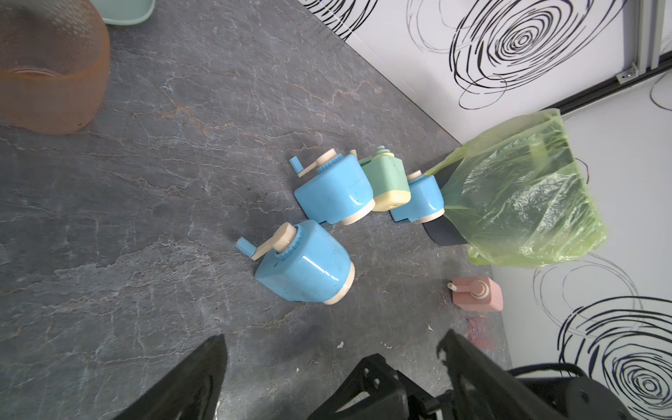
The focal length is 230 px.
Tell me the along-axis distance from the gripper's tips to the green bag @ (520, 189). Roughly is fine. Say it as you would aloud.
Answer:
Twenty-four centimetres
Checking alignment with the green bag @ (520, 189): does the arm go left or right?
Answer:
Right
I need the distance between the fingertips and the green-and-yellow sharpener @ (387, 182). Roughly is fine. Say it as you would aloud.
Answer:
Twenty-five centimetres
